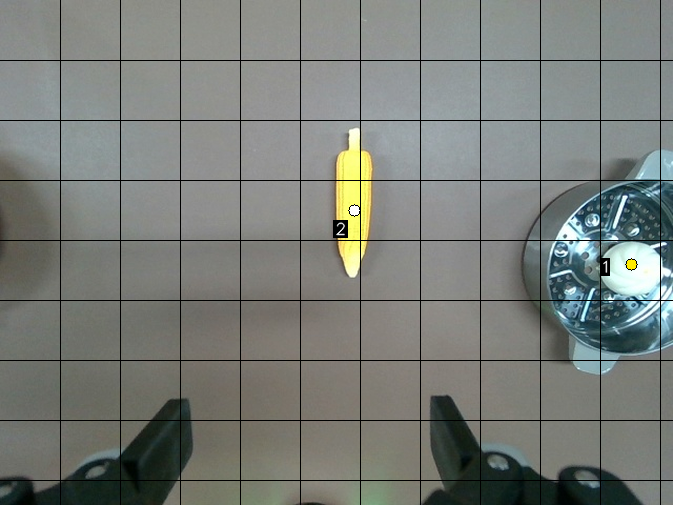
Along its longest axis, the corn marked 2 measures 208 millimetres.
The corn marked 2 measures 50 millimetres across.
